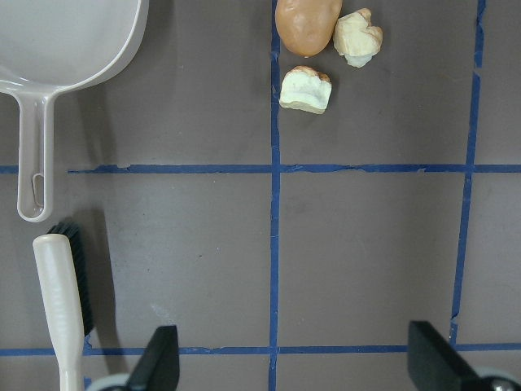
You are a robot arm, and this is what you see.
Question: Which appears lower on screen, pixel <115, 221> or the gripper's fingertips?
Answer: the gripper's fingertips

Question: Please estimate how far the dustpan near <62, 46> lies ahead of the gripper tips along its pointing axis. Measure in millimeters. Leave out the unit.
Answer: 293

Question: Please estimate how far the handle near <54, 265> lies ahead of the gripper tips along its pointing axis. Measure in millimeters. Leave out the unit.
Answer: 250

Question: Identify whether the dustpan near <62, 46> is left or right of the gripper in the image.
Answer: left

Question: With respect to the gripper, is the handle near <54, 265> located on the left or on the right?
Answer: left

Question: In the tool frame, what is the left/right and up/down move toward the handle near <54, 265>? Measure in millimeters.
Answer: 240 to the left / 47 down

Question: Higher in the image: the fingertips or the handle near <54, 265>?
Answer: the handle near <54, 265>

